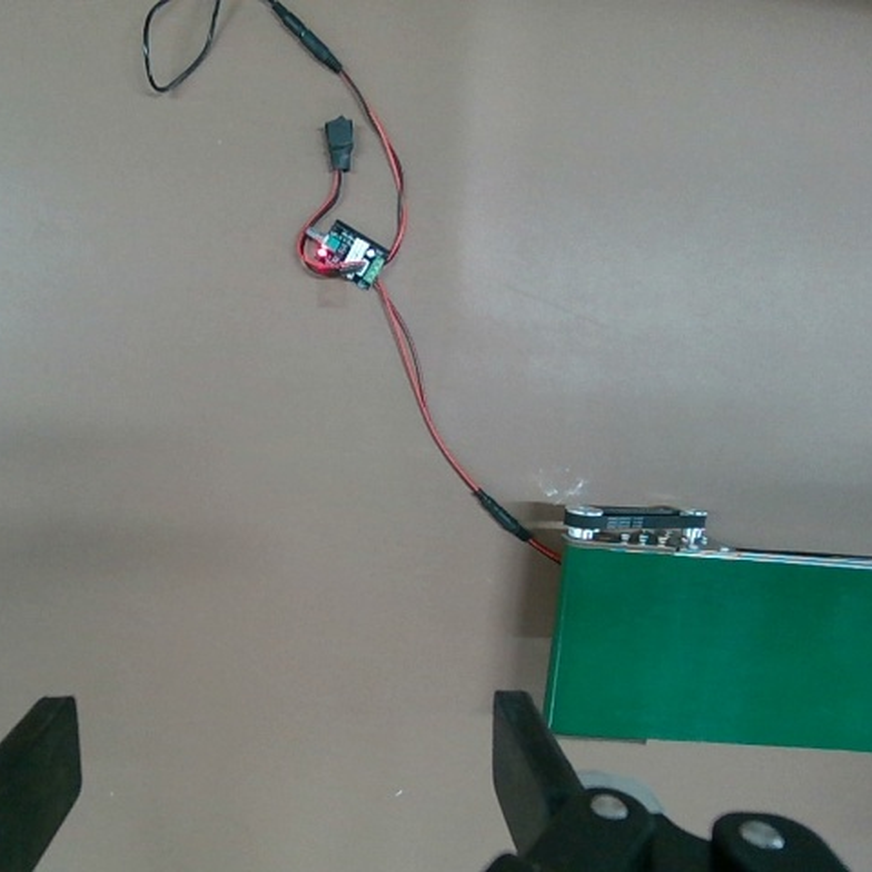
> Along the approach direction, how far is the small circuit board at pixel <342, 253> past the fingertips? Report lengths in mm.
398
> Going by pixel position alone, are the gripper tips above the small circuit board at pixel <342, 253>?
no
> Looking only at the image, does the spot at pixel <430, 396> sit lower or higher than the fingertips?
higher
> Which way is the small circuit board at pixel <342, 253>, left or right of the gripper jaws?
right
